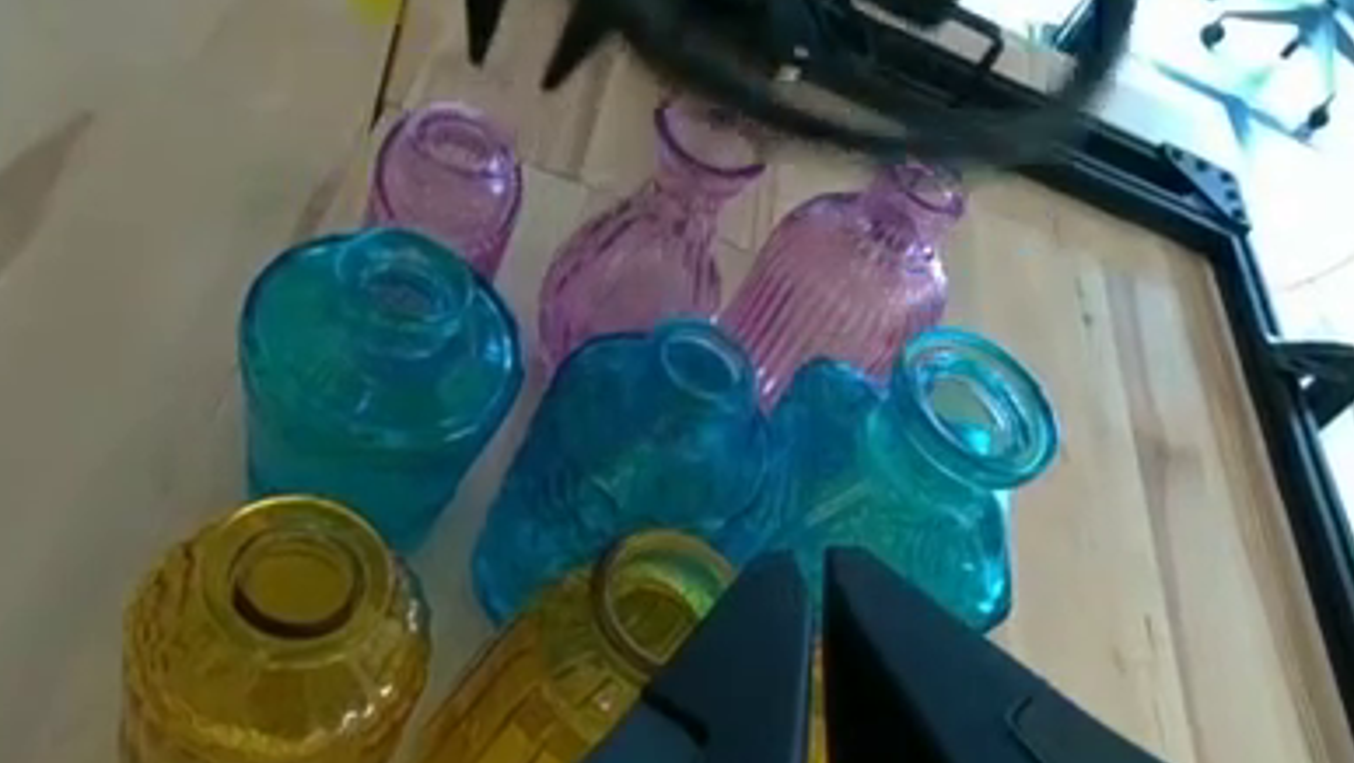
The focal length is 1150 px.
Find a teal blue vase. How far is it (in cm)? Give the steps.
Location: (911, 453)
Edges: (778, 433), (1009, 489)
Apparent span = √((1009 − 778)² + (489 − 433)²) = 238 px
Real span ≈ 6.0 cm
Distance = focal length × real span ÷ apparent span = 1150 × 6.0 ÷ 238 = 29.0 cm
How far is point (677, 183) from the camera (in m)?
0.338
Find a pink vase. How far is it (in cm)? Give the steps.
Location: (631, 278)
Edges: (597, 213), (720, 300)
Apparent span = √((720 − 597)² + (300 − 213)²) = 151 px
Real span ≈ 4.9 cm
Distance = focal length × real span ÷ apparent span = 1150 × 4.9 ÷ 151 = 37.3 cm
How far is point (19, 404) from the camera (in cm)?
36.4
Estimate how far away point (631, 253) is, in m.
0.360
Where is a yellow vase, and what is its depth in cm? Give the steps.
Location: (274, 649)
Edges: (127, 665), (425, 665)
Apparent span = 425 − 127 = 298 px
Real span ≈ 5.7 cm
Distance = focal length × real span ÷ apparent span = 1150 × 5.7 ÷ 298 = 22.0 cm
